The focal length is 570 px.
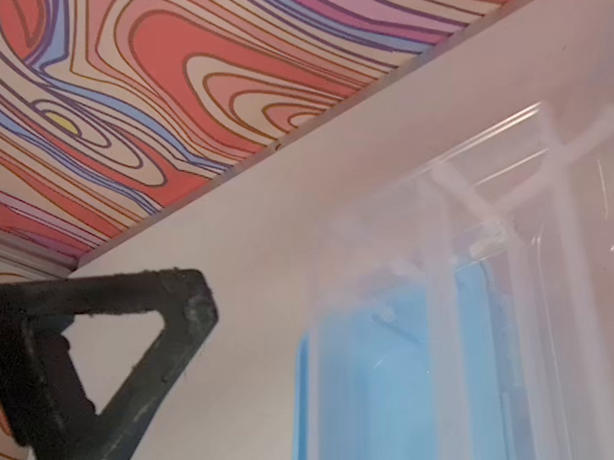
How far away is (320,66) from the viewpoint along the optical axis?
622 millimetres

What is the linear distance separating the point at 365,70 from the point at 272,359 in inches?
11.37

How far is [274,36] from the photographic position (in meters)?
0.608

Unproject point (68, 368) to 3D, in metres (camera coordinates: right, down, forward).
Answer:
(-0.071, 0.042, 0.203)

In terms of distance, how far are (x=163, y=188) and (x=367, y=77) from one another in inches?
12.75

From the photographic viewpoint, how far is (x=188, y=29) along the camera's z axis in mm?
622

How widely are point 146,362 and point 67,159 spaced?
66.5 centimetres

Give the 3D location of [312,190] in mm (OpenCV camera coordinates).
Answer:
(11, -34, 595)

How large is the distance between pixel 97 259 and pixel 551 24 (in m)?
0.682

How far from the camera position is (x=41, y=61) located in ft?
2.252

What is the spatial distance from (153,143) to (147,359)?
59.9cm

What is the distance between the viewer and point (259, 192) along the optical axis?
2.186ft

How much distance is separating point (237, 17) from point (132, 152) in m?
0.244

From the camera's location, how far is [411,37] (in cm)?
57.4

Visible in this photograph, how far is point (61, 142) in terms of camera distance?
780mm

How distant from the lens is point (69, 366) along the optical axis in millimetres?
203

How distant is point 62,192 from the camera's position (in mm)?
853

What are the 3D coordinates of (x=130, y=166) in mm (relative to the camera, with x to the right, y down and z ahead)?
(-196, -64, 793)
